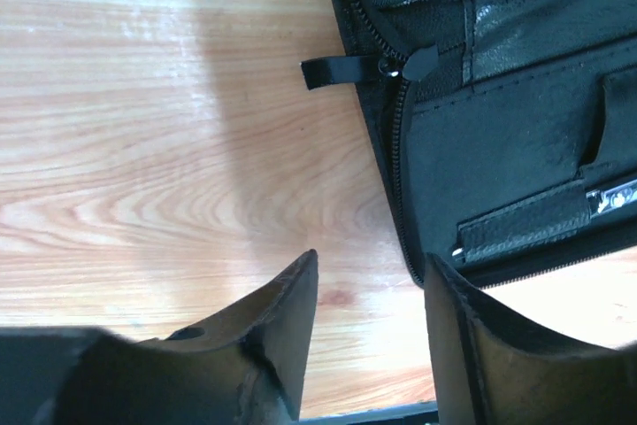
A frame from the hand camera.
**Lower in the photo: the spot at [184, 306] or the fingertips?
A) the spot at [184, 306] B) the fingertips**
A)

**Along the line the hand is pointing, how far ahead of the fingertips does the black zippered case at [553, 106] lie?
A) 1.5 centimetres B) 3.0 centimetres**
B)

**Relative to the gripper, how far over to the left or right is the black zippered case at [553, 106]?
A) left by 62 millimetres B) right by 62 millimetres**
B)

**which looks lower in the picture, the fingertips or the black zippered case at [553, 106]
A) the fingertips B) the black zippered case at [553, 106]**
A)

